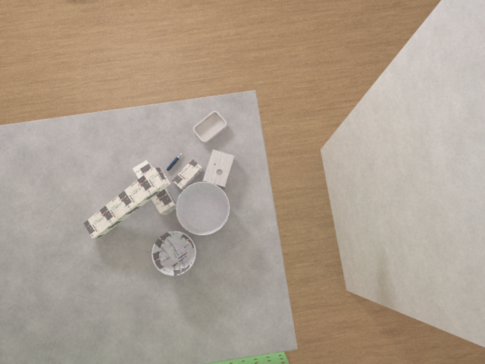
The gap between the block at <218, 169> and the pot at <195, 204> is 7 millimetres.
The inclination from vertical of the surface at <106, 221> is 68 deg.
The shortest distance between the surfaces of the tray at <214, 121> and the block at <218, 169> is 28 millimetres.
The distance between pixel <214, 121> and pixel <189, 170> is 141 millimetres.
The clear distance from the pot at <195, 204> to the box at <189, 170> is 18 millimetres.
